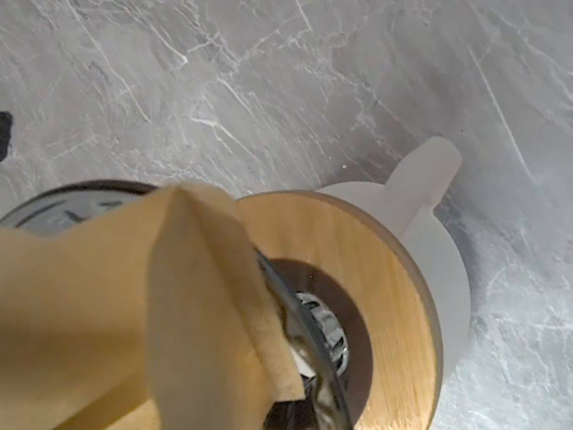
- camera to the spot at 491,374 longer than camera to the spot at 196,94? (yes/no)
= no
- Say which is nearer to the lens: the spot at 41,25 or the spot at 395,114.
= spot at 395,114
- Find the real distance, not the image one, between the spot at 395,114 and the spot at 331,132. (Unit: mm)
= 34
- Find the distance between the spot at 119,153 and the camera. (Unit: mm)
= 330
- I want to know how far the spot at 336,57 is from the camera. (Unit: mm)
= 271
- What depth would a depth sensor at the camera report for the spot at 331,132 (mm)?
= 275
- How far is the spot at 119,153 away from the spot at 196,94 (mm)?
= 55
- How far is the spot at 336,57 from the spot at 491,374 (mm)?
= 161
